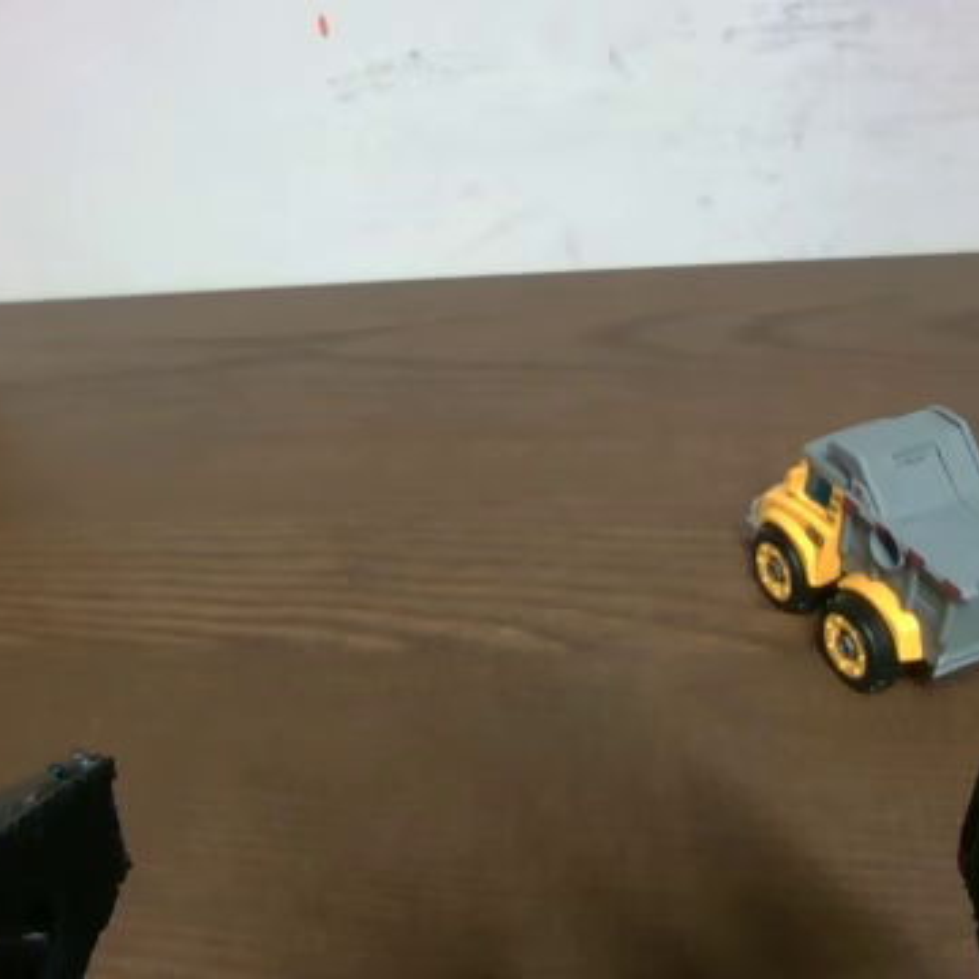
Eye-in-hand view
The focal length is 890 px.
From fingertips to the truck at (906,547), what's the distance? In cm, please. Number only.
20.6
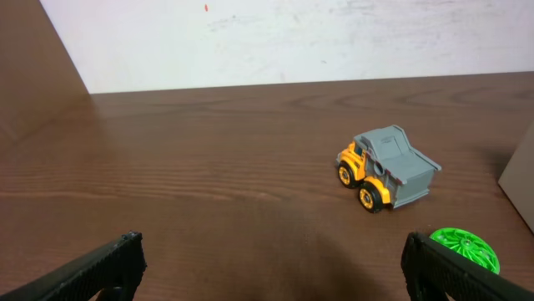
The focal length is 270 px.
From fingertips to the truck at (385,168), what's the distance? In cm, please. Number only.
20.6
